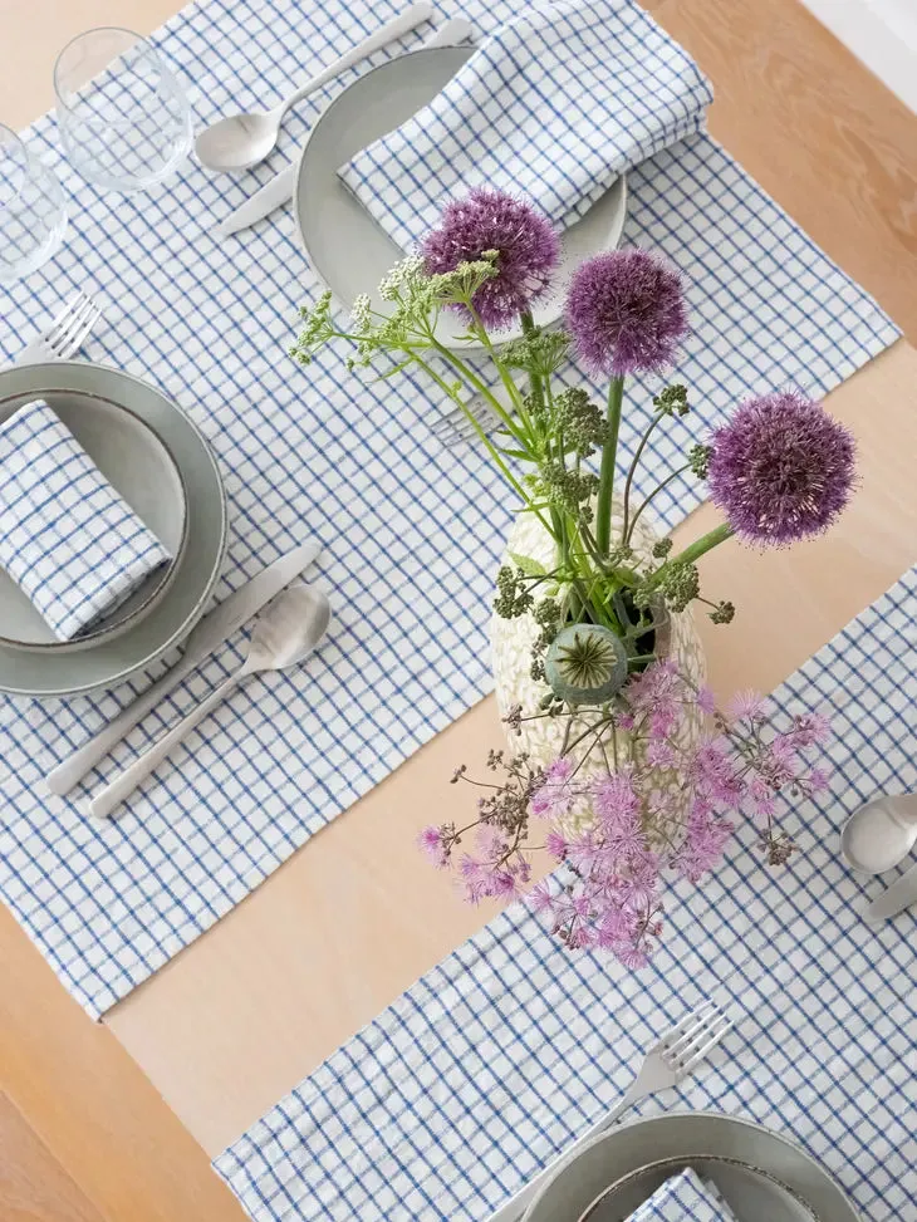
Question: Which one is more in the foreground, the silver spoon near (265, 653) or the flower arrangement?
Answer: flower arrangement

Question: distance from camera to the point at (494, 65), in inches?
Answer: 46.6

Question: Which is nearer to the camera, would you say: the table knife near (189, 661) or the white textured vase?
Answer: white textured vase

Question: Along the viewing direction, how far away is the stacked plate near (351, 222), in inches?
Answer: 47.5

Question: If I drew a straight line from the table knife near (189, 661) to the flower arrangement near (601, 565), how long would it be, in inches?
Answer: 13.7

